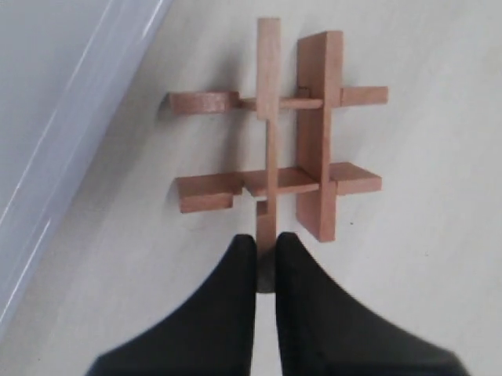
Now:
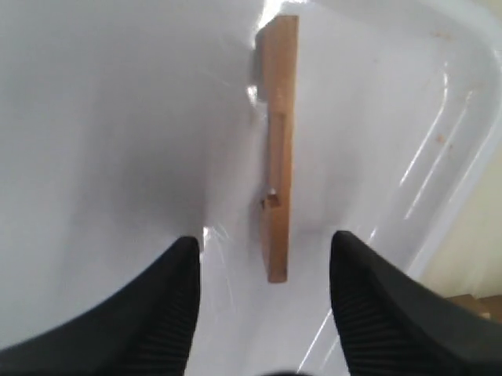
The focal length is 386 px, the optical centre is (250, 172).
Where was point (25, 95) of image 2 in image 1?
out of view
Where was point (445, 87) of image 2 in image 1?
out of view
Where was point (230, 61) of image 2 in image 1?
out of view
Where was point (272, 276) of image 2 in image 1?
moved
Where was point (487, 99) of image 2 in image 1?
out of view
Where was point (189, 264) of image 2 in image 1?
on the gripper
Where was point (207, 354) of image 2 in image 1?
out of view
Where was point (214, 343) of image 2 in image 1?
out of view
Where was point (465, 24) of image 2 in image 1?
out of view
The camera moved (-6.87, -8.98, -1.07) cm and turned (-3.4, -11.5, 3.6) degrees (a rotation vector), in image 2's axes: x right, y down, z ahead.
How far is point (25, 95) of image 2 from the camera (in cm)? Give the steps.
In image 1: out of view, so can't triangulate
Depth ≈ 11.6 cm
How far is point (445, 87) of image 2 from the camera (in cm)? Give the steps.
In image 1: out of view, so can't triangulate
Depth ≈ 12.9 cm
